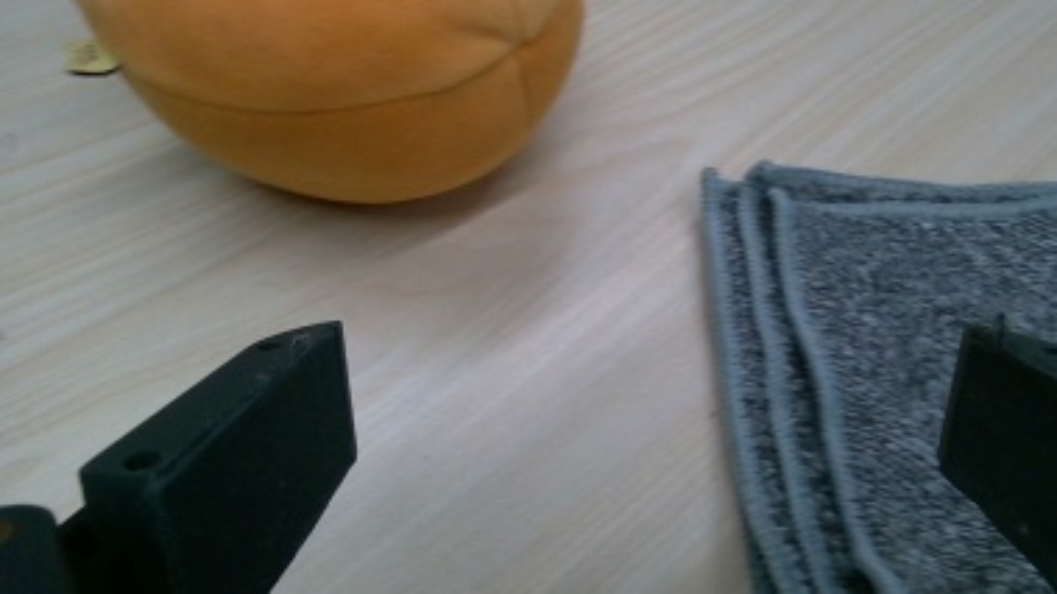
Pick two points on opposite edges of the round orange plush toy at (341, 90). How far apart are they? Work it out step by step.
True span ≈ 10.7 cm
Edge pixels: (138, 90), (559, 90)
Span in pixels = 559 - 138 = 421 px
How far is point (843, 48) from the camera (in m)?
0.257
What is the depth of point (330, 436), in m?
0.080
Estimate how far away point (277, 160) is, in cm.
15.7
